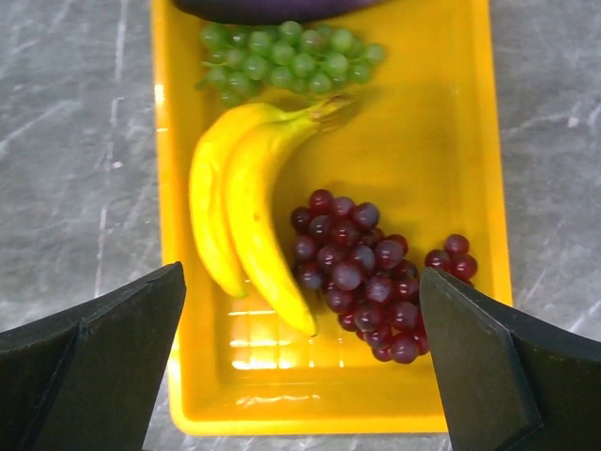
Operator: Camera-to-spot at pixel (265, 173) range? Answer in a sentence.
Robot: The spot at pixel (265, 173) sits 29.1 centimeters from the camera.
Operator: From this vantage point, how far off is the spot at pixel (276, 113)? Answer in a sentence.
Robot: In camera coordinates, the spot at pixel (276, 113) has a depth of 31.2 centimeters.
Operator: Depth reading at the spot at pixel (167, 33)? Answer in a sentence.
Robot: The camera's distance to the spot at pixel (167, 33) comes out to 31.2 centimeters.
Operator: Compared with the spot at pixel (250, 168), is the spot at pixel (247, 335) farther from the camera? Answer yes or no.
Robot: yes
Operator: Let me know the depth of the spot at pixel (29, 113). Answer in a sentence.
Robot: From where the picture was taken, the spot at pixel (29, 113) is about 39.5 centimeters away.
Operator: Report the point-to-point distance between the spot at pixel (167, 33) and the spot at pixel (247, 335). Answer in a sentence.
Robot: The vector from the spot at pixel (167, 33) to the spot at pixel (247, 335) has a length of 25.2 centimeters.
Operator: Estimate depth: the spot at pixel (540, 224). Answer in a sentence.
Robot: The spot at pixel (540, 224) sits 32.5 centimeters from the camera.
